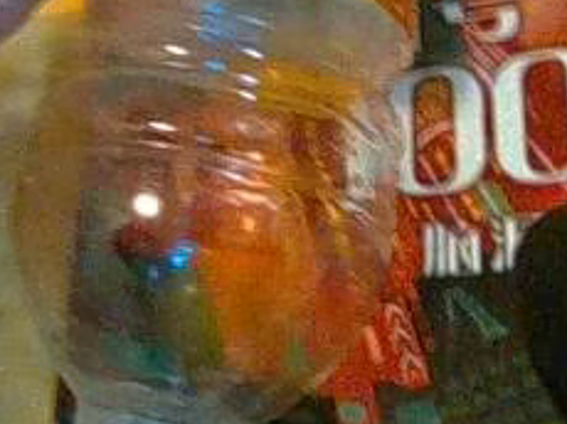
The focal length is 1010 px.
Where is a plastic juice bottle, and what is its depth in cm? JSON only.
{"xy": [203, 205], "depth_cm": 13.3}
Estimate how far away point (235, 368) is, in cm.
13.6
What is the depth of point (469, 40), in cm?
16.8
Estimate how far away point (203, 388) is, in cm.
13.6
